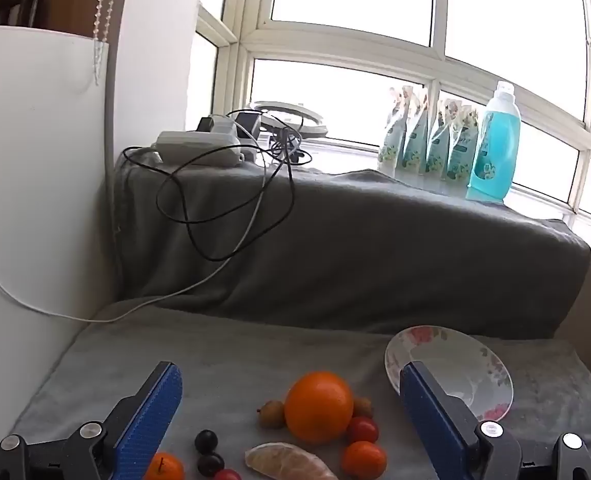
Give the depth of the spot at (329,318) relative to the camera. 45.2 centimetres
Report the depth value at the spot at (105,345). 33.0 centimetres
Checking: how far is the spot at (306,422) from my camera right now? 23.9 centimetres
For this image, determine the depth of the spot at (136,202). 39.6 centimetres
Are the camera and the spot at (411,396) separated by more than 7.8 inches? No
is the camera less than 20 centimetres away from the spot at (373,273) No
